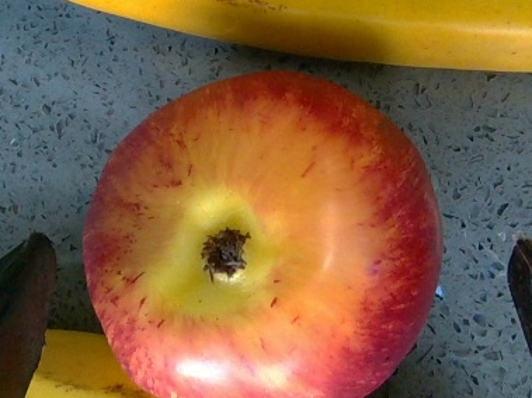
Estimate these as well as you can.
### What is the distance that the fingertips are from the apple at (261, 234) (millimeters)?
14

